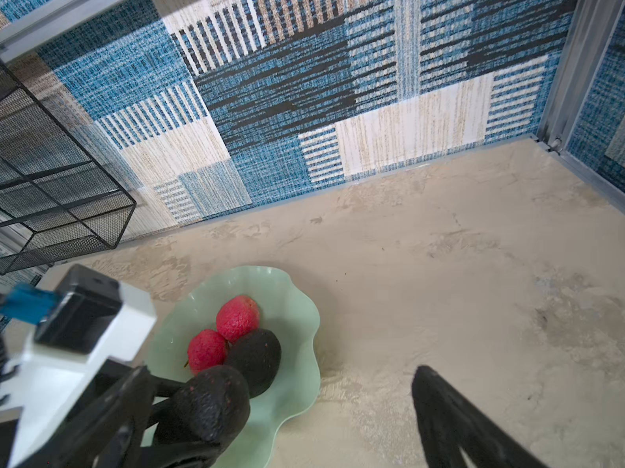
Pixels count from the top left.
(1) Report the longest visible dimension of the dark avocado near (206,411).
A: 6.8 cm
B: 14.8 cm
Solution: A: 6.8 cm
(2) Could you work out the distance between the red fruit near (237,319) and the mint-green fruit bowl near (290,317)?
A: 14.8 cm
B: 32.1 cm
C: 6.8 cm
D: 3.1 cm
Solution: C: 6.8 cm
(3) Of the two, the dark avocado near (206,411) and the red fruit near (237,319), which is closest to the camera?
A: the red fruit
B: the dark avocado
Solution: B: the dark avocado
